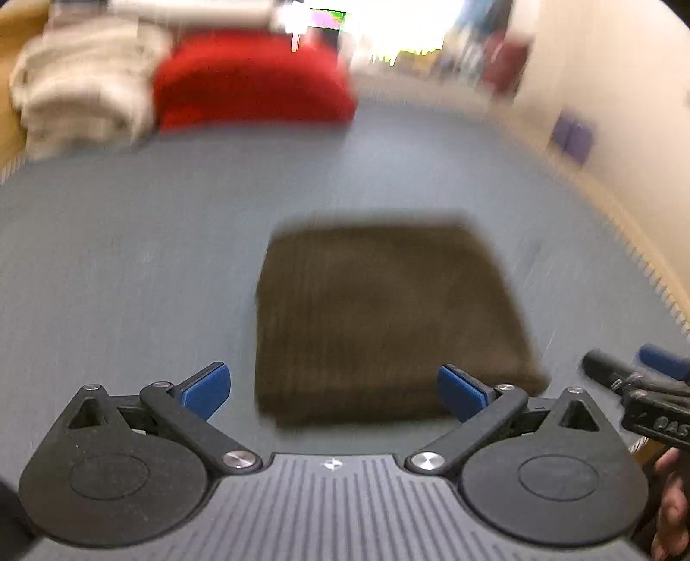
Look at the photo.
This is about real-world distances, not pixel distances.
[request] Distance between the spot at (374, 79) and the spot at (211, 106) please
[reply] About 821 mm, straight-line.
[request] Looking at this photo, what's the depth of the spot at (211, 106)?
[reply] 777 mm from the camera.
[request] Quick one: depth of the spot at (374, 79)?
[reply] 1236 mm, roughly.
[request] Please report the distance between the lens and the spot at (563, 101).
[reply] The spot at (563, 101) sits about 1200 mm away.
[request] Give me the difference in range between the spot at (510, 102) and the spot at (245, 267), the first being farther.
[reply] Around 871 mm, I think.
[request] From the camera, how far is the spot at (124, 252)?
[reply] 443 mm or so.
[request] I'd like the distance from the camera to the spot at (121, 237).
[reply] About 468 mm.
